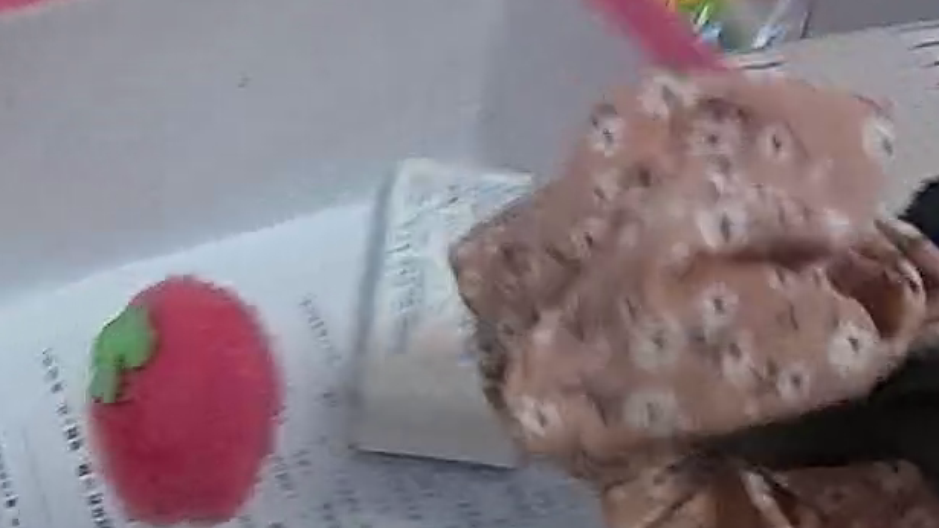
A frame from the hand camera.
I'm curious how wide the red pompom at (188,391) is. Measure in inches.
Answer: 1.7 inches
